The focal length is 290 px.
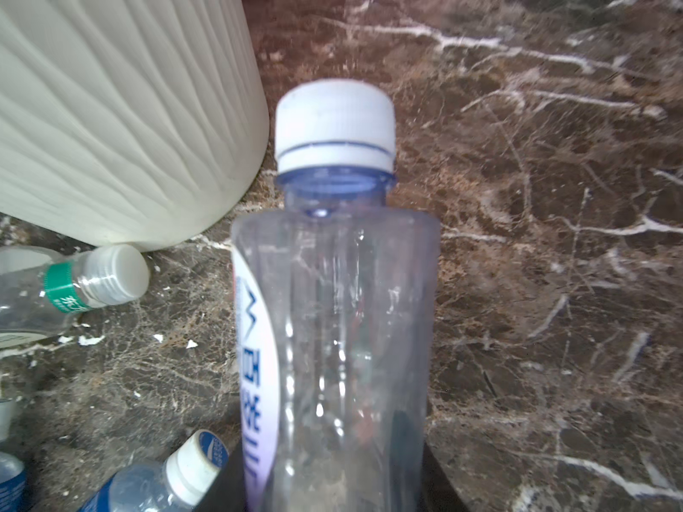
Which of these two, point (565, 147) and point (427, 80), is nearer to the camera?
point (565, 147)

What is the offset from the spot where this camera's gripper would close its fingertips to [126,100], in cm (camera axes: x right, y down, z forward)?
(-9.4, -12.1, 3.7)

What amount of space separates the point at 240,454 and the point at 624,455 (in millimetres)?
246

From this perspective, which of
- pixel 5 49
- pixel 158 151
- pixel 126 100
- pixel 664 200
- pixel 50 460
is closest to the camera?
pixel 5 49

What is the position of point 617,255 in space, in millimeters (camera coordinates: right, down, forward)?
(207, 0, 226)

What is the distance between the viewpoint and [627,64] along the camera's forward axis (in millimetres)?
280

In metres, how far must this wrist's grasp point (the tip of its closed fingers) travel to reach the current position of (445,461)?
0.141

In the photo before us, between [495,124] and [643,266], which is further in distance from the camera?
[495,124]

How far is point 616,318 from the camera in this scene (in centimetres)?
21.2

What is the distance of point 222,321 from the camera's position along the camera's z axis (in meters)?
0.220

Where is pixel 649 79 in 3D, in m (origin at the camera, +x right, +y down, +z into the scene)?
(0.272, -0.147, 0.274)

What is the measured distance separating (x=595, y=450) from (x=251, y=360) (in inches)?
9.58

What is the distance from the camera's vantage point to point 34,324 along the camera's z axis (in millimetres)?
185

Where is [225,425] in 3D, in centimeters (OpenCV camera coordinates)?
(-8.3, 11.3, 19.8)

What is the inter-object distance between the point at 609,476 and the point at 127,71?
0.337 metres

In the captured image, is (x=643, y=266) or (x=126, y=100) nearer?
(x=126, y=100)

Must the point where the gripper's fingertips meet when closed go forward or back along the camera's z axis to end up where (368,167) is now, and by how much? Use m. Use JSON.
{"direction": "back", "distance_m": 0.029}

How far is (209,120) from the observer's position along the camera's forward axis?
17.7 cm

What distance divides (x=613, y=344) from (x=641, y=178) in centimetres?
13.3

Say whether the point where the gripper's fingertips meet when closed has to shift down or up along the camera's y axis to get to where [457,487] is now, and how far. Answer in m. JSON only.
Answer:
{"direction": "down", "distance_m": 0.086}

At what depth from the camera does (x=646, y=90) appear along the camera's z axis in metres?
0.271

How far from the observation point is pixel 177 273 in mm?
234

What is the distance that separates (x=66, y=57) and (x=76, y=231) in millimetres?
130

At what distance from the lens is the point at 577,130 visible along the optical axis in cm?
26.1

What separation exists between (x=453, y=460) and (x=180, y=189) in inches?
9.71

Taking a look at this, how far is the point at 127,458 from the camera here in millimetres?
193

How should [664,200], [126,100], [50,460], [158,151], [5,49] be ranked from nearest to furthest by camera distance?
[5,49]
[126,100]
[158,151]
[50,460]
[664,200]
